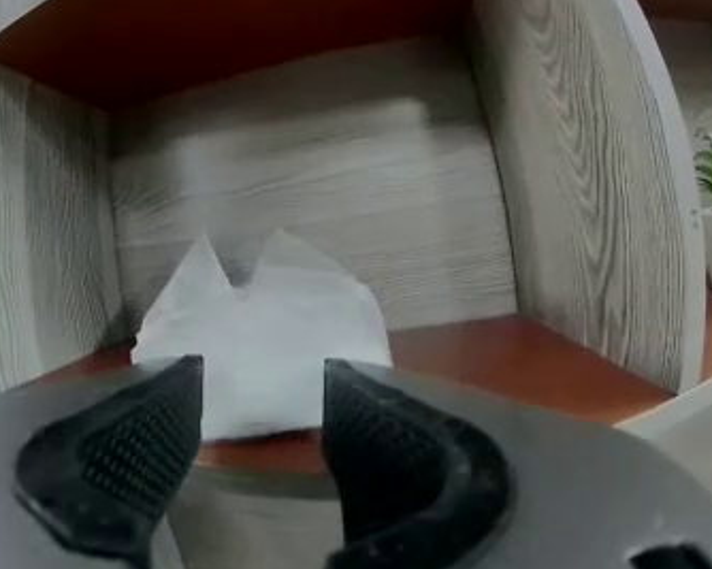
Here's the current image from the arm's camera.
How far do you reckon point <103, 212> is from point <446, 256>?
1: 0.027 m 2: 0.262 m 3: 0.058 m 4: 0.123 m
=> 2
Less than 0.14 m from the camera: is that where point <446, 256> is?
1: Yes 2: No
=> 2
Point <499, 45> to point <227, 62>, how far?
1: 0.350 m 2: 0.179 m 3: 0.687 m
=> 2
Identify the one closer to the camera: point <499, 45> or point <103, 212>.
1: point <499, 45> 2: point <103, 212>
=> 1
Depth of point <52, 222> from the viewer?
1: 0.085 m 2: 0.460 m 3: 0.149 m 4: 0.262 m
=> 3
